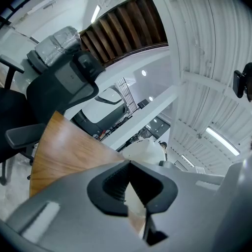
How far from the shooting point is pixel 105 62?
1777 mm

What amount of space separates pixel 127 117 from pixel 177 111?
1.634m

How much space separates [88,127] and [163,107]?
1.576 meters

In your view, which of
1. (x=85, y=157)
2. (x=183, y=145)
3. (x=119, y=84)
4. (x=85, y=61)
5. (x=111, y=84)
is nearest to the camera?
(x=85, y=157)

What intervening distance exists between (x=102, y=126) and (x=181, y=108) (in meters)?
2.447

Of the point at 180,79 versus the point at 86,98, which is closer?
the point at 86,98

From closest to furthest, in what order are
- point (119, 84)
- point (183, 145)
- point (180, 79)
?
point (180, 79) < point (183, 145) < point (119, 84)

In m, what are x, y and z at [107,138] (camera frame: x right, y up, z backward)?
(-0.349, -0.237, -1.374)

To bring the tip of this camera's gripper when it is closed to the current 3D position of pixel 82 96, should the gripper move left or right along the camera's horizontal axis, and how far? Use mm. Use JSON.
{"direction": "left", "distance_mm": 322}

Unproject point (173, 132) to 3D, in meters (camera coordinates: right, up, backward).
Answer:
(2.197, -0.341, -3.102)

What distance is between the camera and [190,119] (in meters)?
1.967

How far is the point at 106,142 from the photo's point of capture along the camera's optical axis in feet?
4.394

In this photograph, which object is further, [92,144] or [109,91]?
[109,91]

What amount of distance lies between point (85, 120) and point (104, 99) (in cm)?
51.6

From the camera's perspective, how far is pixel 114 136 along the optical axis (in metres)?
1.347

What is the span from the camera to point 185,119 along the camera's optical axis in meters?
2.163

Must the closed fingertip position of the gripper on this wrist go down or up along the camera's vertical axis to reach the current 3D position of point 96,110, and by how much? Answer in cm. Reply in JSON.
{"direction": "up", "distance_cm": 32.6}

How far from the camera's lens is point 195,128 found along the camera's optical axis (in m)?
1.979

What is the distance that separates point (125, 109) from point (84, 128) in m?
0.888

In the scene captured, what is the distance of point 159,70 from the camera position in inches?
124.76

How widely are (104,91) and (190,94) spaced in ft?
6.979

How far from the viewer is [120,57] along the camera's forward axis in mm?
1563

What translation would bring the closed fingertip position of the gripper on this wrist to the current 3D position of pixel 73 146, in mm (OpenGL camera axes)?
(-231, -34, -156)

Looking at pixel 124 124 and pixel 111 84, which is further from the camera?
pixel 124 124

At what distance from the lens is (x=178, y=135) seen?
3168 mm

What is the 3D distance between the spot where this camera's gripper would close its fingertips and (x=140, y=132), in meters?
5.836

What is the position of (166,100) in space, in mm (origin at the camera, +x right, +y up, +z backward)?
(844, 531, -1378)
